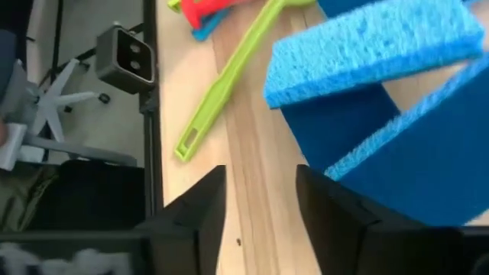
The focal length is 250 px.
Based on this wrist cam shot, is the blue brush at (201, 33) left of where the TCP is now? yes
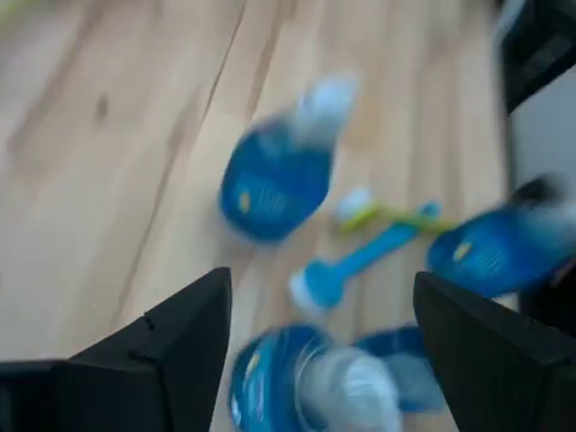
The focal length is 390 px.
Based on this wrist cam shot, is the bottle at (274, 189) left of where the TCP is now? yes
